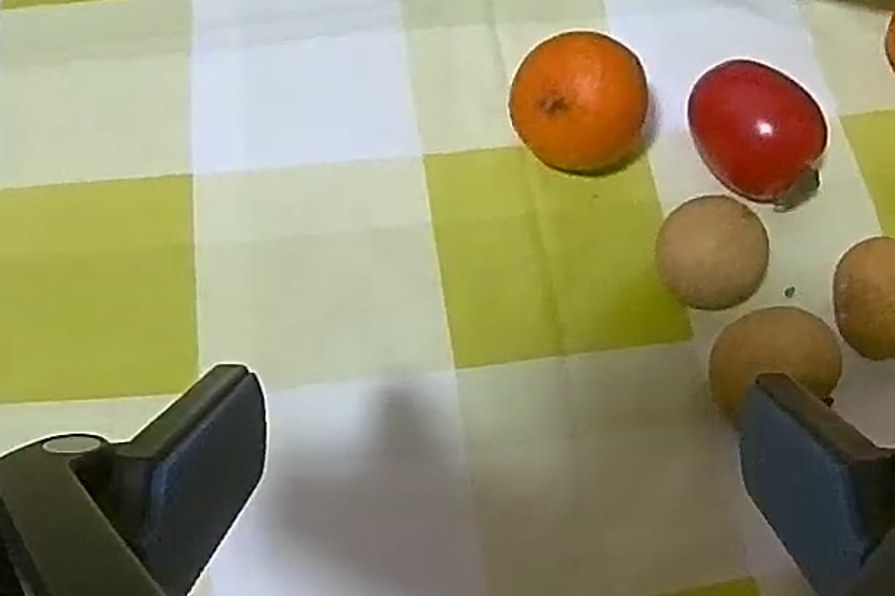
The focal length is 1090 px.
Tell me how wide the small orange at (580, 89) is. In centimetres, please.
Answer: Approximately 3.2 centimetres.
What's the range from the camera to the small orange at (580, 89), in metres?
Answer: Approximately 0.248 metres.
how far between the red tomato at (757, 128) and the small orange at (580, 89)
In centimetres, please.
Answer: Approximately 4.4 centimetres.
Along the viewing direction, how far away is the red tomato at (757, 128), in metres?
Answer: Approximately 0.253 metres.
